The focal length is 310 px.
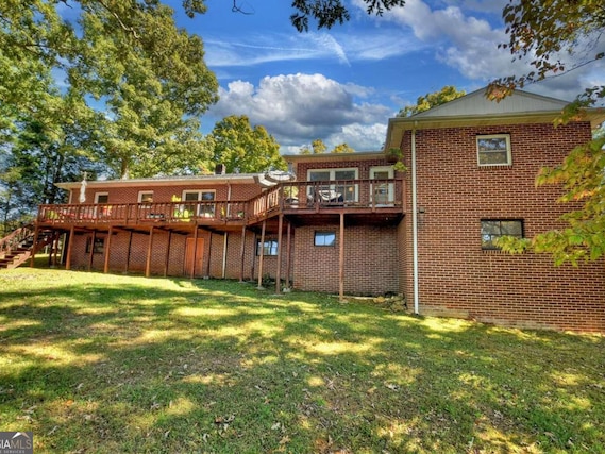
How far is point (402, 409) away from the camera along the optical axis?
3610mm

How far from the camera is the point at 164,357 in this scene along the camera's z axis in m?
4.63

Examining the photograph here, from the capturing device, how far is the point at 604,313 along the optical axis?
7.71 m

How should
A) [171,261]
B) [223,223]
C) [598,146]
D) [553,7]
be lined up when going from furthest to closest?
[171,261] → [223,223] → [553,7] → [598,146]

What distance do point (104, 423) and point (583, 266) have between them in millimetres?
10284

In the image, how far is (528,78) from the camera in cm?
398

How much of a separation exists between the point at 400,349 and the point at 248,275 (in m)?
10.4

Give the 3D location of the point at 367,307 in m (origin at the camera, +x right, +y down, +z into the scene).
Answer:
(1.85, 2.30, 8.93)

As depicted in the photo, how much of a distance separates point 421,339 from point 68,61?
11.0m

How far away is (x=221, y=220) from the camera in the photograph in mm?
13968

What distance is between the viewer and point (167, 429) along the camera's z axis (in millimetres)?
3046

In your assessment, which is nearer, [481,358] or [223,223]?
[481,358]

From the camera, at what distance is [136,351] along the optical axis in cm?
481

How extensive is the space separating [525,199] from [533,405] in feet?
20.0

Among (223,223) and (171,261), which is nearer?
(223,223)

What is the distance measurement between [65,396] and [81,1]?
731 cm

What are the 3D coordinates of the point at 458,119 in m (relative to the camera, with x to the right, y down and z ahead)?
(4.28, -2.94, 8.57)

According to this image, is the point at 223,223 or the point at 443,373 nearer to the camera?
the point at 443,373

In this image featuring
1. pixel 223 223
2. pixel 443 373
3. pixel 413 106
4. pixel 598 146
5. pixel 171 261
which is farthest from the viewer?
pixel 413 106

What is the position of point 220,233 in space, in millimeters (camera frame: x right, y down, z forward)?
(-4115, 321, 15800)

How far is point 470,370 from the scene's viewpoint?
4776 millimetres

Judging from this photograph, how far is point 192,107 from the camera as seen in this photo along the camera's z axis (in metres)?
25.5

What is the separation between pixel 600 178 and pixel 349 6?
141 inches
